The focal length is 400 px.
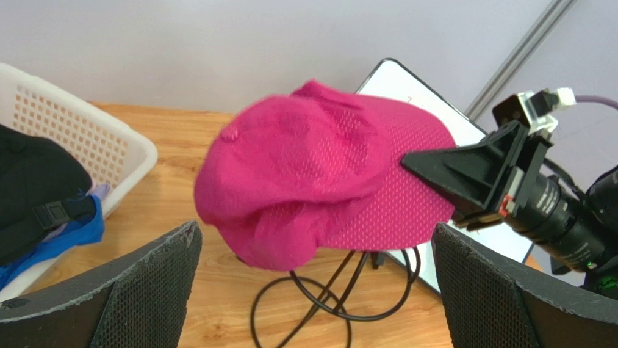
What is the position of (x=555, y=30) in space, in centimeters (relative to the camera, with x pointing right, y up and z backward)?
(53.7, 31.2, -84.9)

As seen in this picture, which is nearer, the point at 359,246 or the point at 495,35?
the point at 359,246

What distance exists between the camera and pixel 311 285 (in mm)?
584

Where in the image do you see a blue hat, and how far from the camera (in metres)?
(60,242), 0.357 metres

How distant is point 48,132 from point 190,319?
316mm

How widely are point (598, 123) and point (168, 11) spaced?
32.36 inches

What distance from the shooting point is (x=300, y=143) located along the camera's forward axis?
31.0 cm

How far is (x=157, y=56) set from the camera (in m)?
0.656

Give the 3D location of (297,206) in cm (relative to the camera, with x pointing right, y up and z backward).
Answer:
(-0.9, -2.5, -30.3)

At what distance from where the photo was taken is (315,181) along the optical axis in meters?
0.299

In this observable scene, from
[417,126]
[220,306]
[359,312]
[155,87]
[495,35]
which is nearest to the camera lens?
[417,126]

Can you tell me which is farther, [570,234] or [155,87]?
[155,87]

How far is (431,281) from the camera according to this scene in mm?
644

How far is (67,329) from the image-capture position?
0.233ft

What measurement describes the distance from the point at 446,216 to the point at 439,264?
220 millimetres

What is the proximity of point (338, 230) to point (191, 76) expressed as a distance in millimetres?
497

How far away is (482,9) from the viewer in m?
0.794

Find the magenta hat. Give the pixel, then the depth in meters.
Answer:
(316,174), 0.301 meters

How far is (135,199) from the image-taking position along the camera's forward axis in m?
0.576
